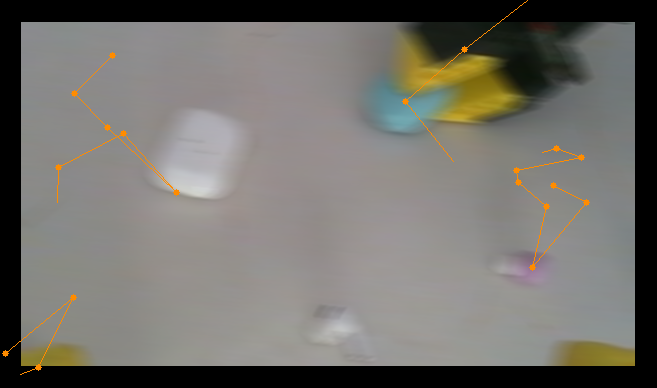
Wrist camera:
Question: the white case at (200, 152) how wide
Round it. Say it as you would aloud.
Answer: Four centimetres

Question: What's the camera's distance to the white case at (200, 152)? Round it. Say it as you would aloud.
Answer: Thirty-four centimetres

